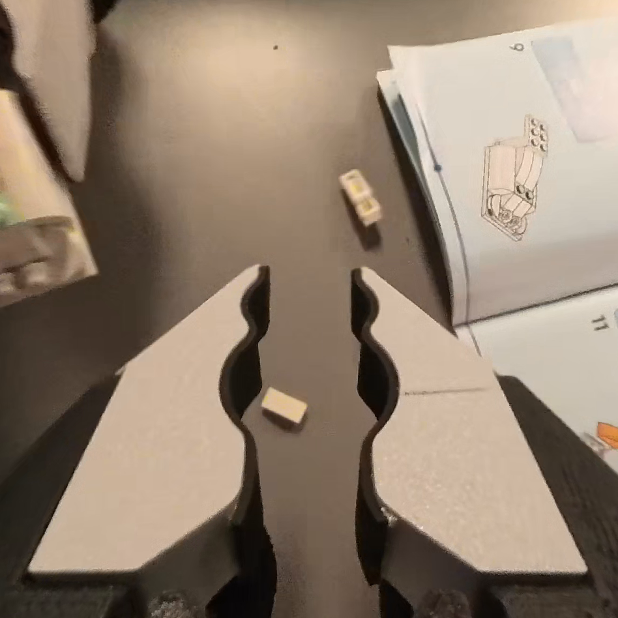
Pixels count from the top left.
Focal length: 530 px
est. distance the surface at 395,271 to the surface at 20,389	161 millimeters.
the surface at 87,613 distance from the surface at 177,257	178 millimeters.
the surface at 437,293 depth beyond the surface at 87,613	165 millimeters.
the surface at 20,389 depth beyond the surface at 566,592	150 millimeters.
